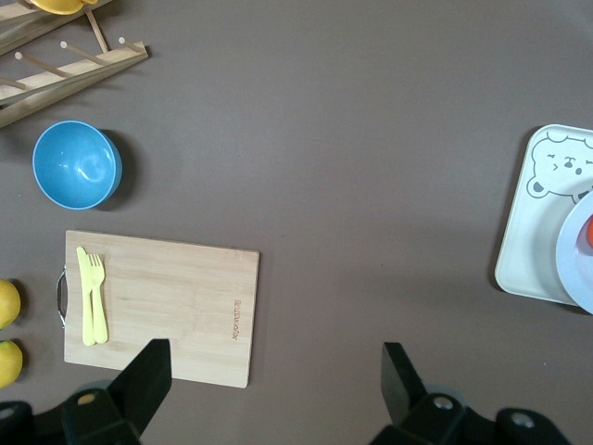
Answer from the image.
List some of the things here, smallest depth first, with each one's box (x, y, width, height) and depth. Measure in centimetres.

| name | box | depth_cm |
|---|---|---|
| white bear tray | [495, 124, 98, 181] | 54.9 |
| wooden dish rack | [0, 0, 148, 128] | 55.7 |
| light blue plate | [556, 192, 37, 121] | 55.8 |
| blue bowl | [32, 121, 90, 89] | 58.1 |
| wooden cutting board | [64, 231, 195, 157] | 59.8 |
| yellow fork | [88, 253, 20, 91] | 60.0 |
| yellow lemon | [0, 279, 21, 50] | 60.2 |
| yellow knife | [77, 247, 18, 99] | 61.3 |

